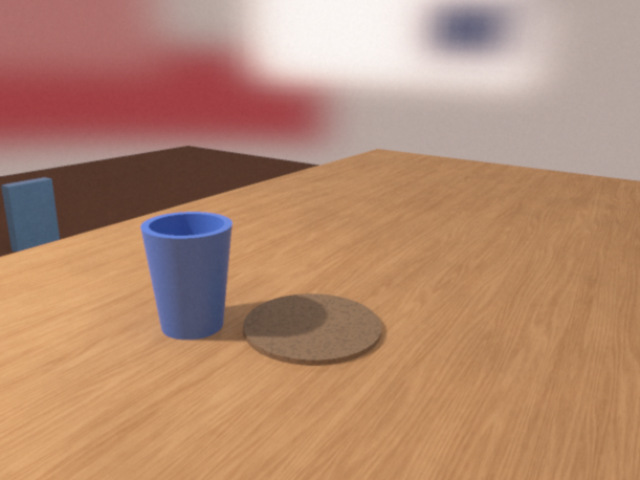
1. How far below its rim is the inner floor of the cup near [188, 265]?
6.7 cm
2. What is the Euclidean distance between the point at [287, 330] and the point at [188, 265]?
8.1 cm
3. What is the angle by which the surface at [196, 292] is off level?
84 deg
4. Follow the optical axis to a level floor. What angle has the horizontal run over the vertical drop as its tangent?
71 deg
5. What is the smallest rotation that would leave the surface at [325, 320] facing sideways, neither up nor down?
90 deg
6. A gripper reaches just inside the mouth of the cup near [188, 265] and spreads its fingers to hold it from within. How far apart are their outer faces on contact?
4.8 cm
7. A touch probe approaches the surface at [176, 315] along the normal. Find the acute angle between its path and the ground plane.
6 deg
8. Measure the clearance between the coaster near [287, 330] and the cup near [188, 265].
1.4 cm
